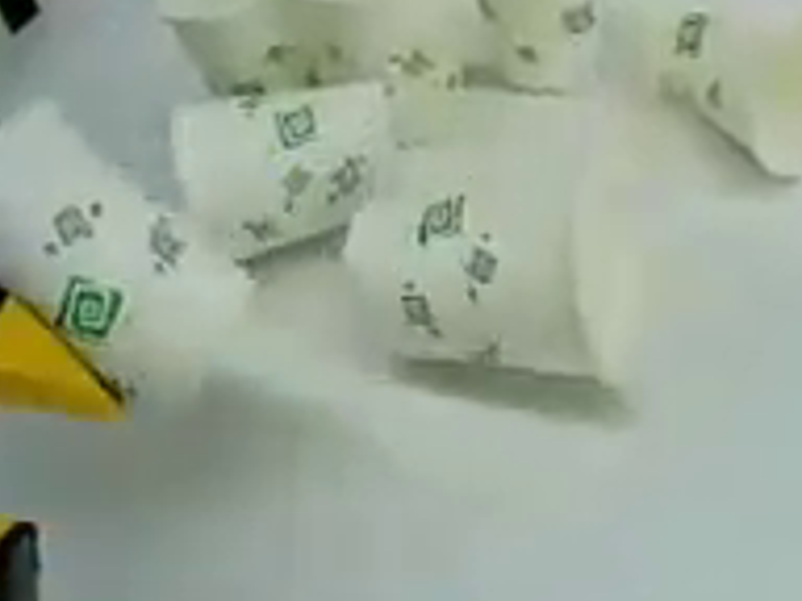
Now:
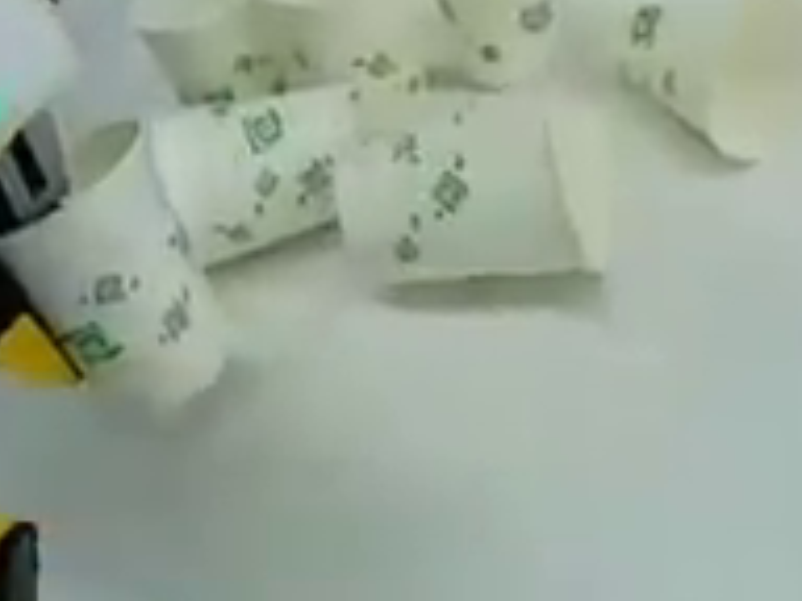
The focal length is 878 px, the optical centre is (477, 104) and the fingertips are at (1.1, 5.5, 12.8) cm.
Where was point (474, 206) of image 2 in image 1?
[511, 218]
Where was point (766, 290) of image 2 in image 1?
out of view
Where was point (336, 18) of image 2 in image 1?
[371, 13]
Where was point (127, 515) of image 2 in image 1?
[129, 523]
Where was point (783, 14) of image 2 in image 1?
out of view
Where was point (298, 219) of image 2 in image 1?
[328, 217]
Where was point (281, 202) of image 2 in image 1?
[312, 200]
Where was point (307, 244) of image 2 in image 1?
[336, 243]
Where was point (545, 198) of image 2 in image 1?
[579, 212]
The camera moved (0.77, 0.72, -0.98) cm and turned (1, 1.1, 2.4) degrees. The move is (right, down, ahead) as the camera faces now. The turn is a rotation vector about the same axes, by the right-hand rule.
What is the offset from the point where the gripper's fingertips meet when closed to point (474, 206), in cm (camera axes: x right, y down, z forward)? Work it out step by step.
In image 1: (511, 218)
Lens distortion: small
Without the rotation = (511, 218) rotated by (-1, -1.1, -2.4) degrees = (499, 232)
Shift in y = 232 − 206 = 26 px
Pixels from centre = 232 − 104 = 128 px
Depth = (focal length × move down − pixels from centre × move ahead) / shift = (878 × 0.72 − 128 × (-0.98)) / 26 = (632.16 − (-125.44)) / 26 = 757.6 / 26 = 29.1 cm
Right of the camera = (x − centre x) × depth / focal length = (474 − 477) × 29.1 / 878 = -0.1 cm
Down from the camera = (y − centre y) × depth / focal length = (206 − 104) × 29.1 / 878 = 3.4 cm
From the fingertips = (right, down, depth) − fingertips = (-0.1, 3.4, 29.1) − (1.1, 5.5, 12.8) = (-1.2, -2.1, 16.3) cm
Between the fingers? no
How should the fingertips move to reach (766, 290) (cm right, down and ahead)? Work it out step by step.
In image 1: out of view, so can't triangulate
Depth ≈ 29.5 cm
Right of the camera ≈ 10.2 cm
Down from the camera ≈ 6.6 cm
From the fingertips = (right, down, depth) − fingertips = (10.2, 6.6, 29.5) − (1.1, 5.5, 12.8) = (9.1, 1.1, 16.7) cm
Between the fingers? no
